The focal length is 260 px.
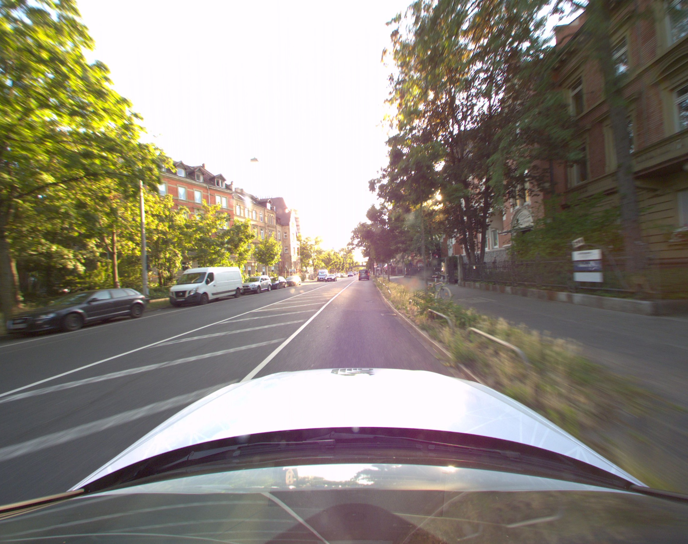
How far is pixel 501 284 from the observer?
11512 millimetres

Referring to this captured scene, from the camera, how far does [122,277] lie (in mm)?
21416

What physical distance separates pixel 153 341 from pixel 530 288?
11.7 meters

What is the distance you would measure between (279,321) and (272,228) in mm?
51945

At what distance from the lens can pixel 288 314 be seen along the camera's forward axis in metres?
9.81

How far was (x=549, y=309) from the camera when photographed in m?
6.86

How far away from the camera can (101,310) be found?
10134 mm

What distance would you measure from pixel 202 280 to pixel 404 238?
15.9 meters

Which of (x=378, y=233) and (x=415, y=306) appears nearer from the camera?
(x=415, y=306)

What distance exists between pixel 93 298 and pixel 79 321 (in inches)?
34.8

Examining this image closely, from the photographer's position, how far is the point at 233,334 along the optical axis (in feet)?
21.7

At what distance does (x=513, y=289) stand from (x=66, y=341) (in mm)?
14621

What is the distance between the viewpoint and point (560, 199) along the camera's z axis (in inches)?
516

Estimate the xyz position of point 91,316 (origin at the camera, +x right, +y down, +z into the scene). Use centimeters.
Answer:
(-986, 175, 985)

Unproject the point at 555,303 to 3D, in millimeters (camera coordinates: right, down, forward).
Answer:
(6048, 949, 7520)

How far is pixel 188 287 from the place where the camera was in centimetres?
1556

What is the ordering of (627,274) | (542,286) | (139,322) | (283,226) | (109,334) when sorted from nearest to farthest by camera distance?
(627,274)
(109,334)
(542,286)
(139,322)
(283,226)

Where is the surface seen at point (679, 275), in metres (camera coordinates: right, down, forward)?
(7.77, 0.11, 6.05)

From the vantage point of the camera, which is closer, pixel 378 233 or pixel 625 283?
pixel 625 283

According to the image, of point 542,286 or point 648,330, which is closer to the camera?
point 648,330

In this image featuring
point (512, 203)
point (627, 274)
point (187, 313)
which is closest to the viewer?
point (627, 274)

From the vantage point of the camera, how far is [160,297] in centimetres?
2051

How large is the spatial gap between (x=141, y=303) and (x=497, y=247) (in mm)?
26310
